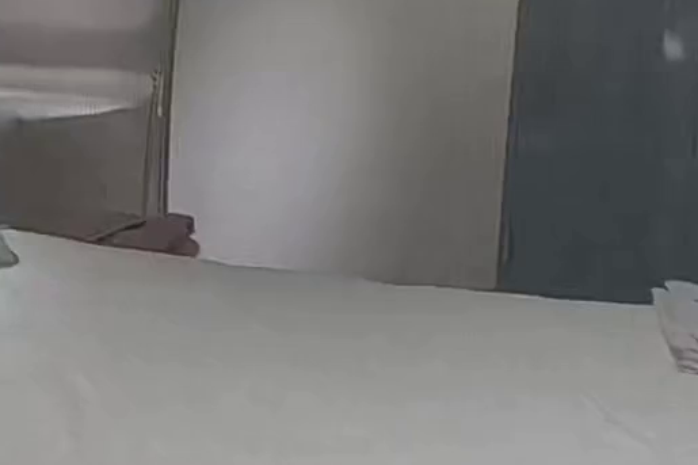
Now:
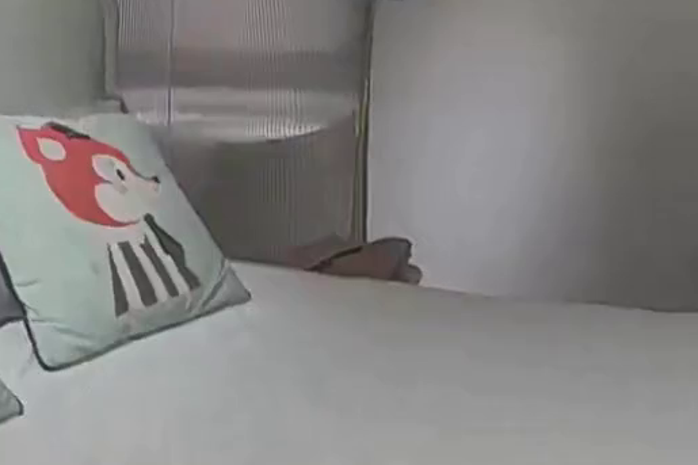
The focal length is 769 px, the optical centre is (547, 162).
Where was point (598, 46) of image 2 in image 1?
[394, 35]
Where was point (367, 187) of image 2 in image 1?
[167, 167]
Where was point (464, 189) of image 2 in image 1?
[260, 171]
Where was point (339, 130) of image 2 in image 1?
[139, 110]
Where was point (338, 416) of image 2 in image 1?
[64, 362]
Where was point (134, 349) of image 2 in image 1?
out of view
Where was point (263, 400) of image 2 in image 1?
[4, 347]
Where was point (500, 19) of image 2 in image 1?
[301, 5]
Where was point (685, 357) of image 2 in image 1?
[401, 322]
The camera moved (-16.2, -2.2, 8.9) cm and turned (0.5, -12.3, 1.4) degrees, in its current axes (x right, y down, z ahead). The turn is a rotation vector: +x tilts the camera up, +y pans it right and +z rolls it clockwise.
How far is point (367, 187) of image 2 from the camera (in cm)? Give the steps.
Match in image 1: (167, 167)
Lens distortion: too large to triangulate
Depth ≈ 306.5 cm
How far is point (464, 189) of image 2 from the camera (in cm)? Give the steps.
Match in image 1: (260, 171)
Lens distortion: too large to triangulate
Depth ≈ 297.3 cm
